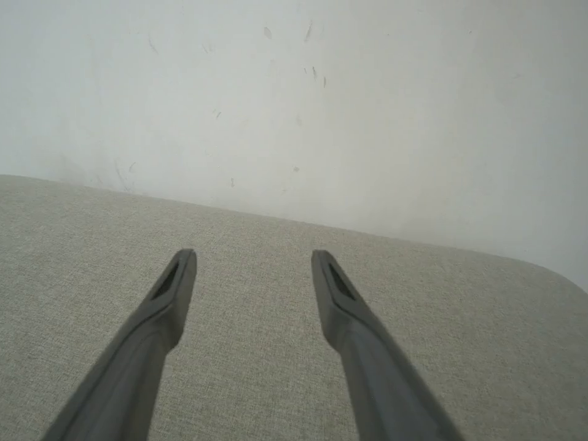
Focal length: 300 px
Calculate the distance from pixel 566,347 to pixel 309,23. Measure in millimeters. ~500 mm
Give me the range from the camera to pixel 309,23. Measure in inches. About 17.7 in from the camera.
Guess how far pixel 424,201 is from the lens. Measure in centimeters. I'd say 55.7 cm.
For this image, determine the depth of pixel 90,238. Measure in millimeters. Close to 347 mm.
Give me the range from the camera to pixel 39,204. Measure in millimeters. 409 mm.
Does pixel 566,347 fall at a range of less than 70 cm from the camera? yes
